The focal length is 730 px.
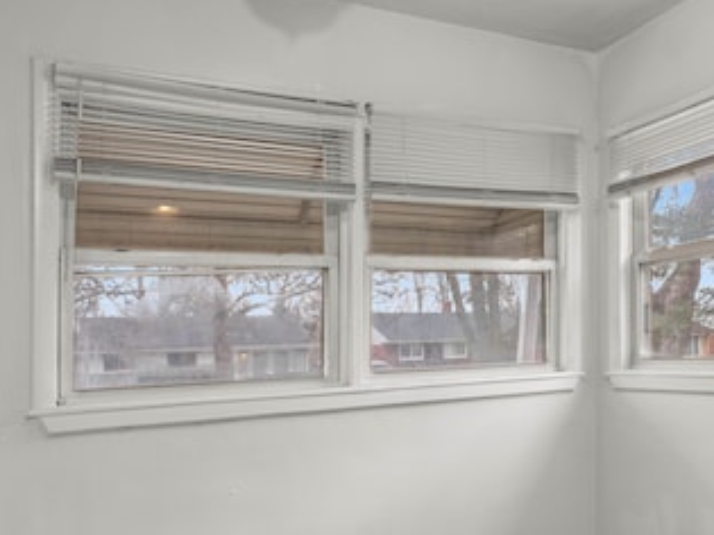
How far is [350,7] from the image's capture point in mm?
2669

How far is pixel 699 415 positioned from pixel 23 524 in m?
2.14

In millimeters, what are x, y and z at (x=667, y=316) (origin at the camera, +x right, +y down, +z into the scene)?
(1198, 187, 2702)

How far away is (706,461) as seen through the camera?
2.35 metres

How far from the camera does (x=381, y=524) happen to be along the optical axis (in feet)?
8.34

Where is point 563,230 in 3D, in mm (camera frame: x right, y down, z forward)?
(853, -151, 2963)

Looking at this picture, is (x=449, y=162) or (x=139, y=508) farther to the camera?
(x=449, y=162)

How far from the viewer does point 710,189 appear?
8.25ft

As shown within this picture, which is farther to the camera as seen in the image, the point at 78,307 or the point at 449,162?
the point at 449,162

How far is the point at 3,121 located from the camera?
2.24 metres

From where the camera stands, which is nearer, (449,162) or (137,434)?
(137,434)

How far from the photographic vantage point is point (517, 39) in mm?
2911

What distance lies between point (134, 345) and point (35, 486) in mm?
489

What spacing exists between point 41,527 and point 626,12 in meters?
2.56

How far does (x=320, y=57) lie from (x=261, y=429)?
1273 mm

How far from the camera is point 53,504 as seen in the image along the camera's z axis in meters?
2.19

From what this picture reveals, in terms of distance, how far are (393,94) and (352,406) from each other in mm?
1124

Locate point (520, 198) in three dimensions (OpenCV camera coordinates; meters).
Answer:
(0.64, -0.27, 2.84)

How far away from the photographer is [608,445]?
283 centimetres

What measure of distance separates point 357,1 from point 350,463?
160cm

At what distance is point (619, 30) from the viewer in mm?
2814
